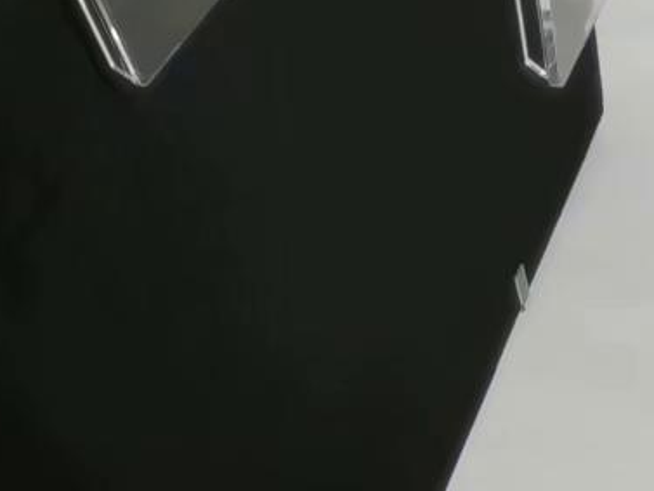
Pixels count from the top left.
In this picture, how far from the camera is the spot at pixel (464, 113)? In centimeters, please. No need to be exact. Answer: About 79 cm from the camera.
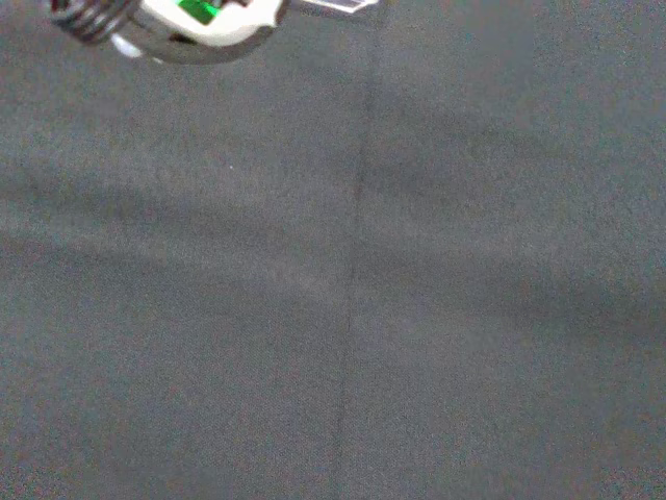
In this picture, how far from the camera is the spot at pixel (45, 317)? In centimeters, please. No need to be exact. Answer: About 22 cm from the camera.
